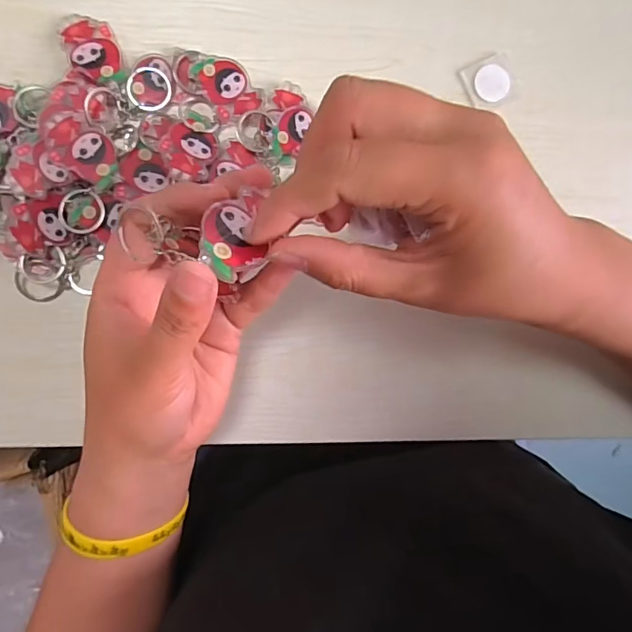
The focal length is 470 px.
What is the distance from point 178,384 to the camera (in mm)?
196

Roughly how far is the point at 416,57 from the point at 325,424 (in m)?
0.24

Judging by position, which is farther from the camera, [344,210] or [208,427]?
[208,427]

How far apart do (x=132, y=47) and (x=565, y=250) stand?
0.26 meters

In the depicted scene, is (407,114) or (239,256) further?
(239,256)

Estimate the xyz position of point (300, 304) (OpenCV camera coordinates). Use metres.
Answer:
(-0.010, -0.007, 0.297)

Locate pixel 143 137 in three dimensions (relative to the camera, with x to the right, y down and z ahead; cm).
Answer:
(-9.9, -10.3, 26.4)

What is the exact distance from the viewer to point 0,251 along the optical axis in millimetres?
264

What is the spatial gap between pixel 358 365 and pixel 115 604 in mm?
190

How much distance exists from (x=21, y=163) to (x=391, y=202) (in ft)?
0.69

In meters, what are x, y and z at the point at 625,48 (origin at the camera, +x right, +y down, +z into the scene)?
(0.203, -0.175, 0.308)

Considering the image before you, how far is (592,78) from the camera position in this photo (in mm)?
306

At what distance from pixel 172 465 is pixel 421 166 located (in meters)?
0.18

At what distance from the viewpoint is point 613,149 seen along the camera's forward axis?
1.025ft

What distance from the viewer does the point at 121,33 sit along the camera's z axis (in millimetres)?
270

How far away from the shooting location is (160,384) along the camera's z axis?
0.19 m

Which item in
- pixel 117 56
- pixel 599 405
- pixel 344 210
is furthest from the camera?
pixel 599 405

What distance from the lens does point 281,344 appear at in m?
0.30

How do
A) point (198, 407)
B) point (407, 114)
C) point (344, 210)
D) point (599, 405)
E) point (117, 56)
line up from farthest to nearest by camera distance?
point (599, 405) → point (117, 56) → point (198, 407) → point (344, 210) → point (407, 114)

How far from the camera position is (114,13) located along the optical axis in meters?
0.27

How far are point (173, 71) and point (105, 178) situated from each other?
0.255ft

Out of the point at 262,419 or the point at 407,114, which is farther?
the point at 262,419

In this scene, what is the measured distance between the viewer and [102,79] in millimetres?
260
